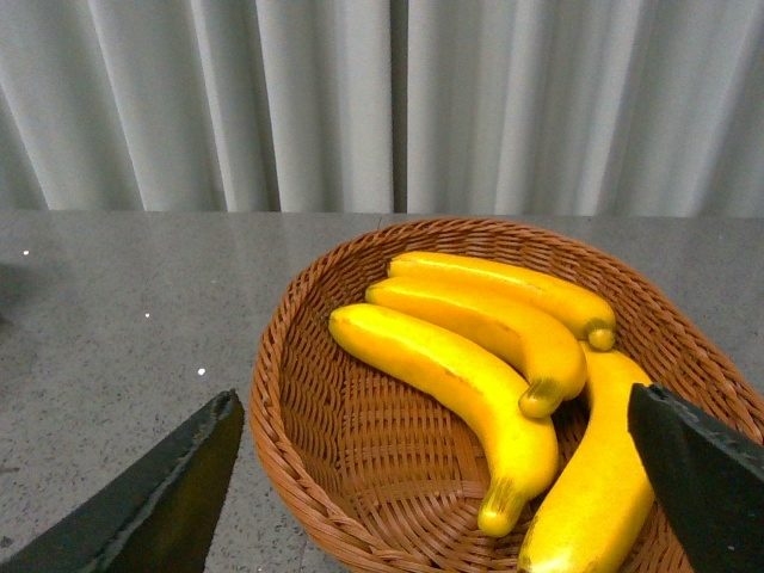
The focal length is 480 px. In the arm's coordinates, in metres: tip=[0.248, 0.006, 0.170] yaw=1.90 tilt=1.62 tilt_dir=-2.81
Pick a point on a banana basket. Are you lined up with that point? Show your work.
Banana basket: at (380, 472)
Spot straight below the gripper: below the image
Offset right in the image ~ -0.014 m
Offset up in the image ~ 0.110 m
Image right, in the arm's axes = (cos(yaw), sin(yaw)) = (cos(1.90), sin(1.90)) = (-0.323, 0.946)
Image up, in the arm's axes = (-sin(yaw), cos(yaw)) = (-0.946, -0.323)
Move = offset right * image right + offset up * image up = -0.014 * (-0.323, 0.946) + 0.110 * (-0.946, -0.323) = (-0.100, -0.049) m
Target = tip + move = (0.248, 0.006) + (-0.100, -0.049) = (0.148, -0.043) m
Length of the move = sqrt((-0.100)**2 + (-0.049)**2) = 0.111 m
Lined up (within 0.02 m)? 0.111 >= 0.02, so no
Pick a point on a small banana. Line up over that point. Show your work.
Small banana: at (571, 303)
Spot straight below the gripper: below the image
Offset right in the image ~ 0.120 m
Offset up in the image ~ 0.214 m
Image right, in the arm's axes = (cos(yaw), sin(yaw)) = (cos(1.90), sin(1.90)) = (-0.323, 0.946)
Image up, in the arm's axes = (-sin(yaw), cos(yaw)) = (-0.946, -0.323)
Move = offset right * image right + offset up * image up = 0.120 * (-0.323, 0.946) + 0.214 * (-0.946, -0.323) = (-0.241, 0.044) m
Target = tip + move = (0.248, 0.006) + (-0.241, 0.044) = (0.007, 0.050) m
Length of the move = sqrt((-0.241)**2 + 0.044**2) = 0.245 m
Lined up already (within 0.02 m)? 0.245 >= 0.02, so no
